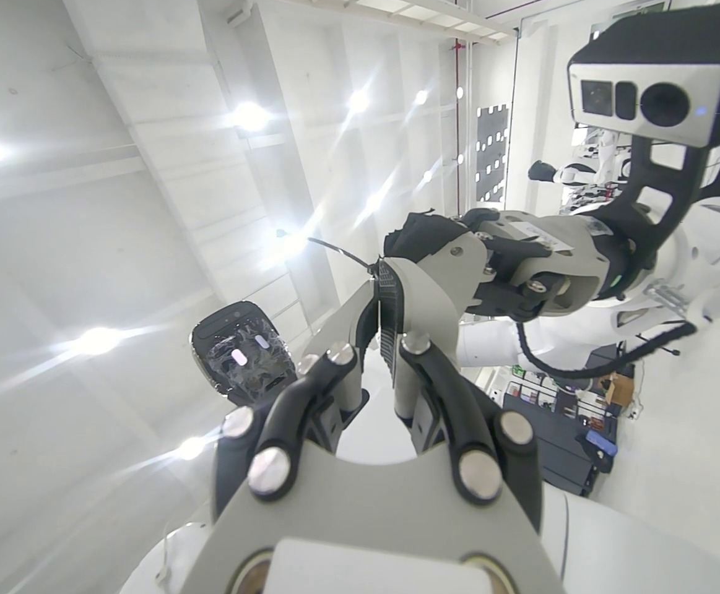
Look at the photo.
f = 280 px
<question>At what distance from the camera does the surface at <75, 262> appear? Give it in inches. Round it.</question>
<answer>~140 in</answer>
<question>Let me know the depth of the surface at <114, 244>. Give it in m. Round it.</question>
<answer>~3.76 m</answer>
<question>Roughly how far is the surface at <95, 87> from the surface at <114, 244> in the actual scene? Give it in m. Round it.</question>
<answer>~1.85 m</answer>
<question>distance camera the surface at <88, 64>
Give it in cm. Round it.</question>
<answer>~319 cm</answer>
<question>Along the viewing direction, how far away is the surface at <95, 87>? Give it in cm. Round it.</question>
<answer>~329 cm</answer>
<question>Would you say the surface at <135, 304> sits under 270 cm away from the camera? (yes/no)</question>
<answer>no</answer>
